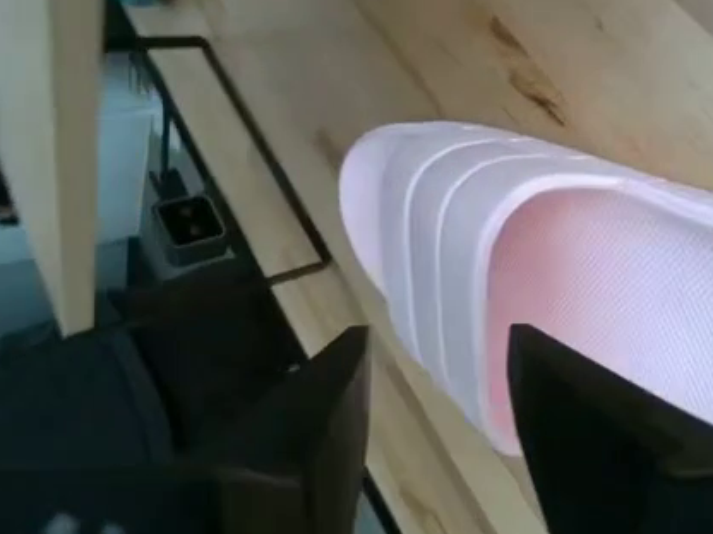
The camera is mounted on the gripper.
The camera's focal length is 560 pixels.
How far is it from pixel (215, 149) over to pixel (161, 168) in cm? Answer in JSON.
Answer:
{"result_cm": 6.1}
How far is it from pixel (669, 308) over to pixel (556, 308) in cm? Answer in JSON.
Answer:
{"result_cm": 4.2}
How far is it from pixel (184, 83) over to pixel (359, 113) in cm? Answer in JSON.
Answer:
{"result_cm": 24.0}
Please report the distance between the lens and pixel (359, 113). [cm] Answer in JSON.
Answer:
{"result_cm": 28.8}
Distance from camera to pixel (215, 149): does it exceed 30 centimeters? Answer in JSON.
Answer:
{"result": true}
Find the distance between pixel (556, 308) and the camera. [cm] Answer in JSON.
Answer:
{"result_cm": 19.9}
From the camera's point of view, which is nearer: pixel (184, 83) or pixel (347, 69)? Answer in JSON.
Answer:
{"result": "pixel (347, 69)"}
